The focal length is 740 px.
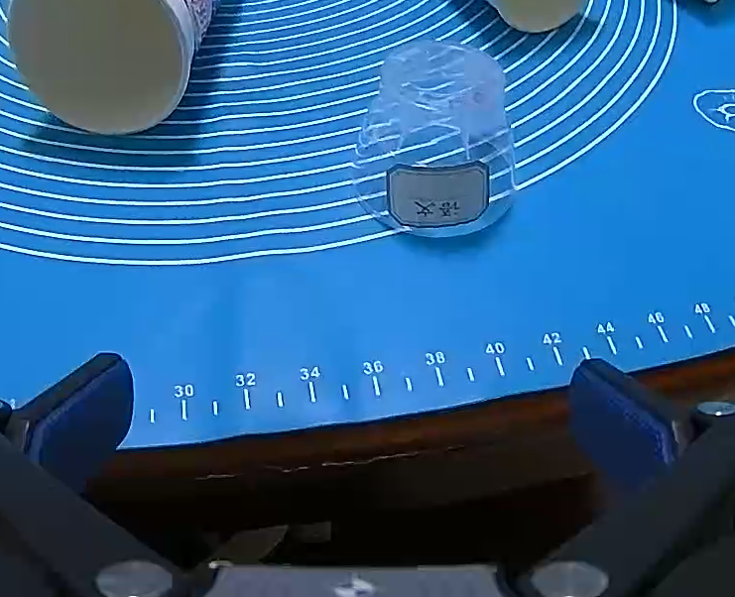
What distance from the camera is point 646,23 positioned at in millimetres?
355

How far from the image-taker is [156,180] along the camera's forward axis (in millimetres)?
276

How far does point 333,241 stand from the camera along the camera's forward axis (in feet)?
0.85

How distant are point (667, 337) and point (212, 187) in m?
0.17

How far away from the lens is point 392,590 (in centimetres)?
6.3

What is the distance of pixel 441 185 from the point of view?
0.810ft

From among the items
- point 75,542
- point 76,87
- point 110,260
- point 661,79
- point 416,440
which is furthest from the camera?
point 661,79

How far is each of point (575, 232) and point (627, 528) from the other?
0.20 m

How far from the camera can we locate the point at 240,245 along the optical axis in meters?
0.26

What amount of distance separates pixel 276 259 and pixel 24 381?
0.10 metres

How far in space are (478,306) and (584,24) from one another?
194mm

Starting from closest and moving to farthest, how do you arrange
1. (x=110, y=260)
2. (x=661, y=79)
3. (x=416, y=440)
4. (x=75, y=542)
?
(x=75, y=542) < (x=416, y=440) < (x=110, y=260) < (x=661, y=79)

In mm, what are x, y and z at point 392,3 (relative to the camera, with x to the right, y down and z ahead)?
(13, -150, 358)

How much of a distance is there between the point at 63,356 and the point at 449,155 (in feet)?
0.47

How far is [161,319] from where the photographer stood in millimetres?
236

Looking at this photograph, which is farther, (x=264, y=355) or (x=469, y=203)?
(x=469, y=203)

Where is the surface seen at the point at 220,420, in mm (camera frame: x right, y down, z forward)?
(-43, 37, 213)

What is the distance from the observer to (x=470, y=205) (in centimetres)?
25.3

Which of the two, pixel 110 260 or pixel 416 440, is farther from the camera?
pixel 110 260

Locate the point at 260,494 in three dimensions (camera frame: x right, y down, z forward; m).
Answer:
(-0.032, 0.060, 0.218)

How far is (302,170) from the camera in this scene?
0.28m

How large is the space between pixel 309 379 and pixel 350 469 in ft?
0.10

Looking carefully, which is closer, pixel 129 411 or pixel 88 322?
pixel 129 411
